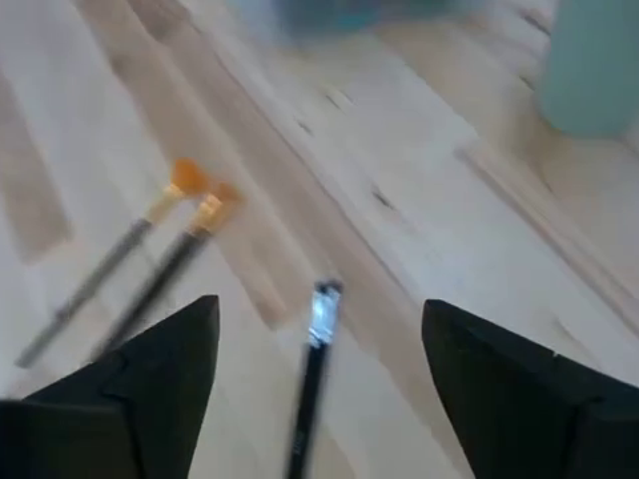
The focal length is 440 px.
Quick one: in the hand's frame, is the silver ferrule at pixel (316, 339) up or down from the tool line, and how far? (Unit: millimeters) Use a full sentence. The up/down offset of the silver ferrule at pixel (316, 339) from the tool axis, in the tool frame, is 86 mm down.
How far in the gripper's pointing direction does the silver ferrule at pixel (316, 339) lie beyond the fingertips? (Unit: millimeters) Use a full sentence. Projected onto the approach axis, the distance from the fingertips to the silver ferrule at pixel (316, 339) comes to 120 mm.
